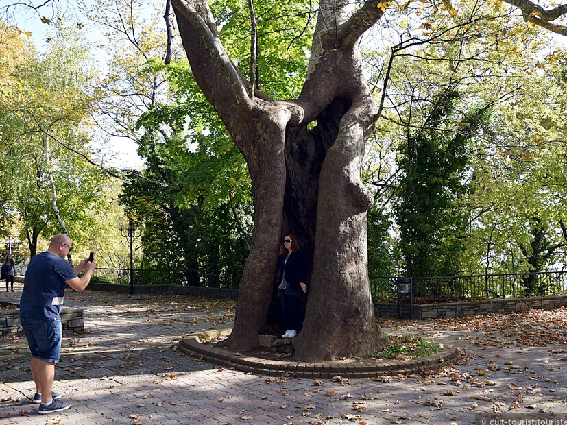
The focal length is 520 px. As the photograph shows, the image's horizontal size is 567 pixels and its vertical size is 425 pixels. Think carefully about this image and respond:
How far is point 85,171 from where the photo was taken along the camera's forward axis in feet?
98.1

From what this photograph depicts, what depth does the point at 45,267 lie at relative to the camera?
5.91m

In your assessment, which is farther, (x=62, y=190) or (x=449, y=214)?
(x=62, y=190)

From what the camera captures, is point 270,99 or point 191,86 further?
point 191,86

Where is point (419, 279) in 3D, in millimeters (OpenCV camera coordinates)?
(3942, 1931, 14961)

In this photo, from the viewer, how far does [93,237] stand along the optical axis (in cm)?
3844

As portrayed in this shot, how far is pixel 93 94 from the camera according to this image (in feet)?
93.9

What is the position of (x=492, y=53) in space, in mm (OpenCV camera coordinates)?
(6605, -5035, 16350)

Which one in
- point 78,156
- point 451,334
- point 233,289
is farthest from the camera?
point 78,156

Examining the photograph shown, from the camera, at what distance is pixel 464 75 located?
17057mm

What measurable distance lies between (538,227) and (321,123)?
11.2 meters

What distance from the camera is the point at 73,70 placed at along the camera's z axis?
31198 millimetres

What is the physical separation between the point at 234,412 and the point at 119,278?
23777mm

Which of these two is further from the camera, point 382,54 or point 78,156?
point 78,156

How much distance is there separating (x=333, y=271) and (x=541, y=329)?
6815 mm

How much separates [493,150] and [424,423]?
1406 cm

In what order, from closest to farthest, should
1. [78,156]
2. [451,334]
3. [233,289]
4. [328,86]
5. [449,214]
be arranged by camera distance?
[328,86] → [451,334] → [449,214] → [233,289] → [78,156]

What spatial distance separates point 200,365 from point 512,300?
11170mm

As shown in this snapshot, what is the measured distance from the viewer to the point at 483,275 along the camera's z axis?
1542cm

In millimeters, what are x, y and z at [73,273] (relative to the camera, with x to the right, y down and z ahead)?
(-2422, 701, 6009)

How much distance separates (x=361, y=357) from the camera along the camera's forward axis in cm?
794

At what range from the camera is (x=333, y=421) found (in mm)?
5302

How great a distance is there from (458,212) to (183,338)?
36.5ft
